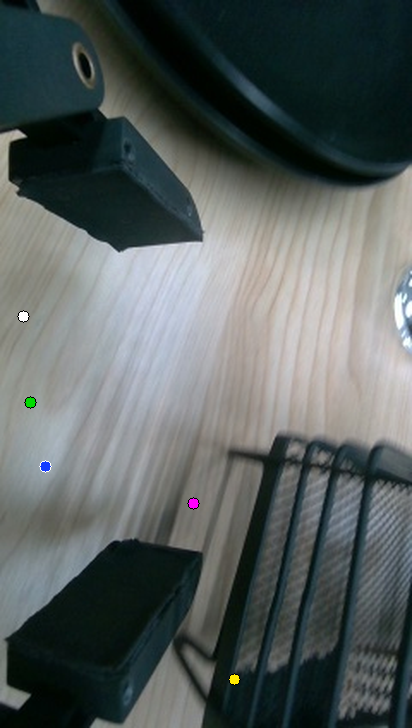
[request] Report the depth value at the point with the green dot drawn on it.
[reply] 10.2 cm
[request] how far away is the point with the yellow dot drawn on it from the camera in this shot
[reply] 9.2 cm
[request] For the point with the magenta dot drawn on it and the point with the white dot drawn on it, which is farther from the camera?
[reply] the point with the magenta dot drawn on it
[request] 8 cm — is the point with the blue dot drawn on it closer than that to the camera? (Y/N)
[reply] N
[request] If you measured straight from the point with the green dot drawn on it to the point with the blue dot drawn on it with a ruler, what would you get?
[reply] 1.8 cm
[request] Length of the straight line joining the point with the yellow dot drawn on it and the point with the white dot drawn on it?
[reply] 10.8 cm
